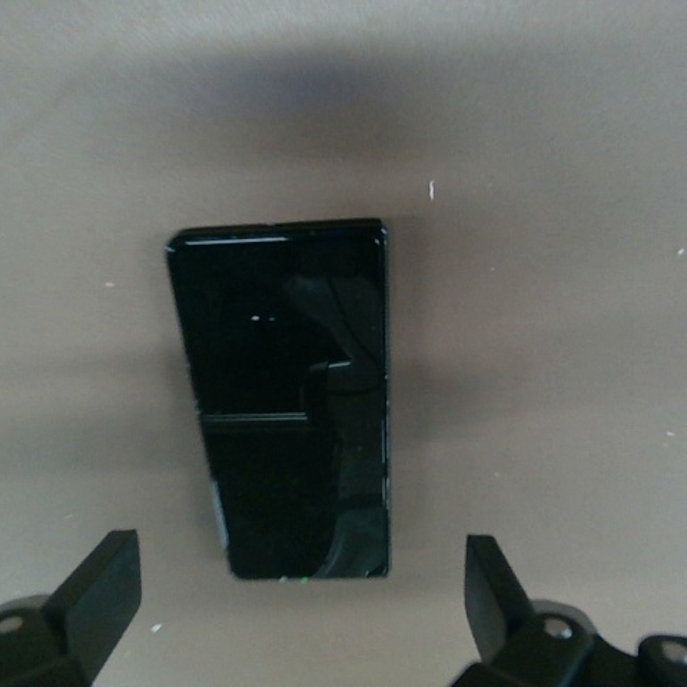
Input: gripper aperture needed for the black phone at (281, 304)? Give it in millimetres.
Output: 69 millimetres
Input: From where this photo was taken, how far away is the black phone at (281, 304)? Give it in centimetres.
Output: 18.4 centimetres
